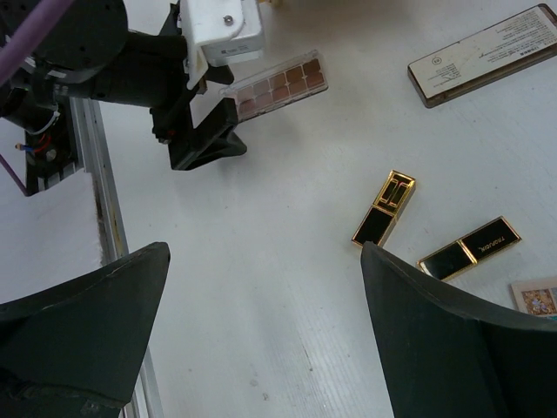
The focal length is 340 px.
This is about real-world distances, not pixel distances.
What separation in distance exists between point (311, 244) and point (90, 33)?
235mm

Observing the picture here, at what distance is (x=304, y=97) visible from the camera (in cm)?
38.4

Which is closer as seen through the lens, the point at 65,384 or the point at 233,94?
the point at 65,384

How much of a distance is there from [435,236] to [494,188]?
0.209 feet

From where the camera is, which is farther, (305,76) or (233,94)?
(233,94)

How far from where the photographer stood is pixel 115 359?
10.3 centimetres

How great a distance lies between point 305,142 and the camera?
1.202 ft

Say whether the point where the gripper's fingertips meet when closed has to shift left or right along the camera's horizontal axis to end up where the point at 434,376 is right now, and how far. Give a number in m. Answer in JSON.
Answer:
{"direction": "right", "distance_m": 0.045}

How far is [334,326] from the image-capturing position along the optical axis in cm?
29.7

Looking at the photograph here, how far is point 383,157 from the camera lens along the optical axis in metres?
0.331

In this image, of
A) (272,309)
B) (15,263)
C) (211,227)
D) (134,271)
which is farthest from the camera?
(15,263)

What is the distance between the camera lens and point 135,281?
11.7 cm

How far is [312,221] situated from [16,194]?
0.478 m

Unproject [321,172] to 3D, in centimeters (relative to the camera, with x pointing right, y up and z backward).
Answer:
(4.3, 4.2, -34.8)

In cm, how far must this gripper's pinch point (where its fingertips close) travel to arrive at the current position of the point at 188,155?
18.0

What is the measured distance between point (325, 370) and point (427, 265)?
0.123 m

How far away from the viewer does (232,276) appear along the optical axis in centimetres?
34.7

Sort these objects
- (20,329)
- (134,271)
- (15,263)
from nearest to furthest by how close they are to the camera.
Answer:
(20,329), (134,271), (15,263)

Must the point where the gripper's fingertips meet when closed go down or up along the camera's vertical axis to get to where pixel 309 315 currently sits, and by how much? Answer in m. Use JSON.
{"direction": "down", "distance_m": 0.075}

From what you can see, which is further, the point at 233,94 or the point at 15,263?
the point at 15,263

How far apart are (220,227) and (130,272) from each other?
257 millimetres

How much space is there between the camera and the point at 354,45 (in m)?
0.384

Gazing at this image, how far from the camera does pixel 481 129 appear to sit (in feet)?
1.004

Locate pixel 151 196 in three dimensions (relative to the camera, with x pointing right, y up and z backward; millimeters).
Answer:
(-156, 22, -419)

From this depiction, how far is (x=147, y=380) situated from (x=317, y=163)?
0.282 metres

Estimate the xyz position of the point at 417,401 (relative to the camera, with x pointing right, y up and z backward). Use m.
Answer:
(0.038, -0.052, -0.093)

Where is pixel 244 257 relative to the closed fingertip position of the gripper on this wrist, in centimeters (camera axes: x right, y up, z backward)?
(-2.9, -2.8, -20.0)
